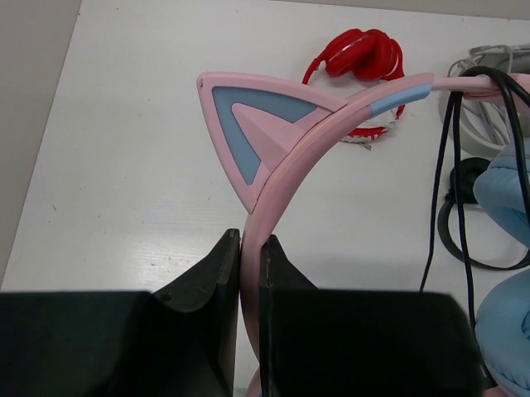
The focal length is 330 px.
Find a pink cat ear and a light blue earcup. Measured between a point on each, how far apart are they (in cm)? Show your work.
Pink cat ear: pixel (258, 116), depth ~ 11.1 cm
Light blue earcup: pixel (503, 318), depth ~ 16.0 cm
Gap across the image ~ 14.9 cm
Depth gap = 16.0 - 11.1 = 4.9 cm
Total distance = sqrt(gap across the image**2 + depth gap**2) = sqrt(14.9**2 + 4.9**2) = 15.7 cm
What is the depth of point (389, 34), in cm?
63.1
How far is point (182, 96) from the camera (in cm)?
57.0
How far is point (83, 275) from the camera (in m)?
0.475
